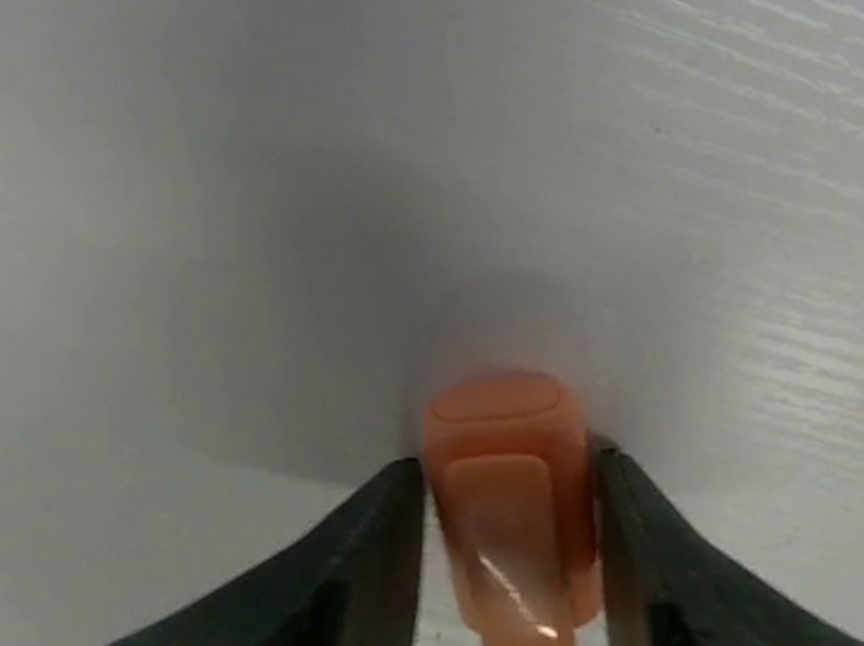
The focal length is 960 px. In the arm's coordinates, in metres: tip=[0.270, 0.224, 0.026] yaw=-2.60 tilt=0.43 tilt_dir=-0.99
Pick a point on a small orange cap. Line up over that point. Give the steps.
Small orange cap: pixel (515, 521)
Where the gripper would land: (509, 477)
Offset right in the picture ≈ 0.002 m
Offset up in the picture ≈ 0.001 m
Picture right, in the arm's axes = (cos(yaw), sin(yaw)) = (cos(-2.60), sin(-2.60)) = (-0.857, -0.516)
Picture up, in the arm's axes = (-sin(yaw), cos(yaw)) = (0.516, -0.857)
Move = offset right * picture right + offset up * picture up = 0.002 * (-0.857, -0.516) + 0.001 * (0.516, -0.857) = (-0.001, -0.002) m
Goal = tip + move = (0.270, 0.224) + (-0.001, -0.002) = (0.269, 0.222) m
Length of the move = sqrt((-0.001)^2 + (-0.002)^2) = 0.002 m
Lined up before moving (within 0.02 m)? 0.002 < 0.02, so yes
